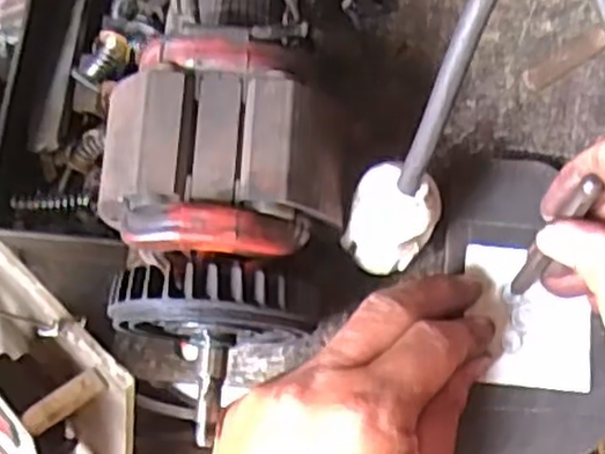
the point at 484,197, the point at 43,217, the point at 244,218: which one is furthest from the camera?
the point at 43,217

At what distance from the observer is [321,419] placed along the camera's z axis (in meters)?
0.274

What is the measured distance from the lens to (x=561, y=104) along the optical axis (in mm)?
375

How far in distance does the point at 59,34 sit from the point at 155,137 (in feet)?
0.559

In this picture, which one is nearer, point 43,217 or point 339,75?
point 339,75

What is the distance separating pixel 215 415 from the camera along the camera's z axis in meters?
0.313

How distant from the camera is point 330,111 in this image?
1.272 ft

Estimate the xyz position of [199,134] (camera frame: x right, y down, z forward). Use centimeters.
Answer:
(-3.7, -3.3, 30.3)

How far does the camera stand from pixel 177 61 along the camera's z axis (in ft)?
1.011

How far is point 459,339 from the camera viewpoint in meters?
0.301

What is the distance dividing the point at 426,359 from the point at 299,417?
0.162 feet

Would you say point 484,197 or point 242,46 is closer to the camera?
point 242,46

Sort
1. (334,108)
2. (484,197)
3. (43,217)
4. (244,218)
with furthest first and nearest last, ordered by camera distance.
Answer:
(43,217)
(334,108)
(484,197)
(244,218)

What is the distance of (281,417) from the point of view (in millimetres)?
281

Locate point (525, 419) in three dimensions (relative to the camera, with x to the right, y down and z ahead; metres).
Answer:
(0.094, 0.081, 0.326)

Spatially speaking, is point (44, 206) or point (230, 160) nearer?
point (230, 160)

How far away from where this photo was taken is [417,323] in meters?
0.300

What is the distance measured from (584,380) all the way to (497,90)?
142 millimetres

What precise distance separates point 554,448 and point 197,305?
159 mm

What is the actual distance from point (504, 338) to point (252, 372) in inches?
4.36

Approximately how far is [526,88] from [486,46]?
29mm

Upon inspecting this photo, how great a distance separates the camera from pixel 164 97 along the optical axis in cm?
30.4

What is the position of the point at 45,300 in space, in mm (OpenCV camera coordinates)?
(-100, 30, 331)
